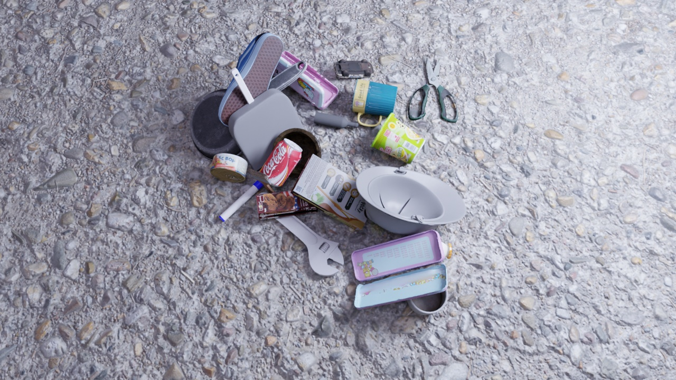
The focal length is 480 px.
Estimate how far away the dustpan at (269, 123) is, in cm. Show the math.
Edges: (233, 68), (290, 128)
Real size ≈ 19.5 cm
Apparent size = √((290 - 233)² + (128 - 68)²) = 83 px
Distance from the camera = focal length × real size / apparent size = 480 × 19.5 / 83 = 112.8 cm
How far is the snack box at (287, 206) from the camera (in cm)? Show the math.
Edges: (258, 217), (317, 208)
Real size ≈ 14.2 cm
Apparent size = √((317 - 258)² + (217 - 208)²) = 60 px
Distance from the camera = focal length × real size / apparent size = 480 × 14.2 / 60 = 113.6 cm
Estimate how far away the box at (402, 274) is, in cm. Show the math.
Edges: (354, 275), (451, 255)
Real size ≈ 21.6 cm
Apparent size = √((451 - 354)² + (275 - 255)²) = 99 px
Distance from the camera = focal length × real size / apparent size = 480 × 21.6 / 99 = 104.7 cm
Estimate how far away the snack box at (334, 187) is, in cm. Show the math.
Edges: (299, 176), (366, 218)
Real size ≈ 18.8 cm
Apparent size = √((366 - 299)² + (218 - 176)²) = 79 px
Distance from the camera = focal length × real size / apparent size = 480 × 18.8 / 79 = 114.2 cm
